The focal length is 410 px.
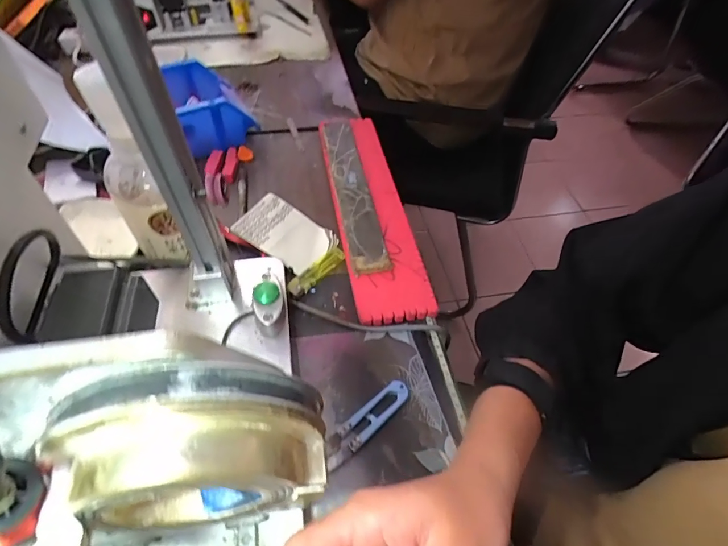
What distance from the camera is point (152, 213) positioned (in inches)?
14.33

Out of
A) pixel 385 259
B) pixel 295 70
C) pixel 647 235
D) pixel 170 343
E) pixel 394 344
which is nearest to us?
pixel 170 343

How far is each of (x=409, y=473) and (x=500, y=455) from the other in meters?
0.105

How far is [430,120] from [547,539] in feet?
2.040

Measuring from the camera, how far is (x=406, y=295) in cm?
42.5

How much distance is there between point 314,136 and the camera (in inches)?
23.11

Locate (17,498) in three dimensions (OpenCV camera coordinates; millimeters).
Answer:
(-127, 83, 151)

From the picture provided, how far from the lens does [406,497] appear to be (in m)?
0.205

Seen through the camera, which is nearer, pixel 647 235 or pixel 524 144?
pixel 647 235

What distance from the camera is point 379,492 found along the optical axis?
20.7cm

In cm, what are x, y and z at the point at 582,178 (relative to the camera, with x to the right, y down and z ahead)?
(83.3, -36.2, 156.7)

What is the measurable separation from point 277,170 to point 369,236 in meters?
0.176

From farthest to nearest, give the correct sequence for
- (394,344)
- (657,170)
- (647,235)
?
(657,170), (394,344), (647,235)

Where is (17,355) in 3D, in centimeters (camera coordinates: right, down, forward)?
(-13.1, 3.1, 15.5)

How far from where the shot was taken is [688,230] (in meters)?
0.283

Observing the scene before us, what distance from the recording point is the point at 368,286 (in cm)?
43.2

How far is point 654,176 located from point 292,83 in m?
1.485

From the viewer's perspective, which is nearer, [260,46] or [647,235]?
[647,235]

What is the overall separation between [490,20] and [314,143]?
1.342 ft

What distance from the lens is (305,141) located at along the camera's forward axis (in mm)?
584

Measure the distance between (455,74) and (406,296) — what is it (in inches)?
20.35

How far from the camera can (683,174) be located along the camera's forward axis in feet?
4.977
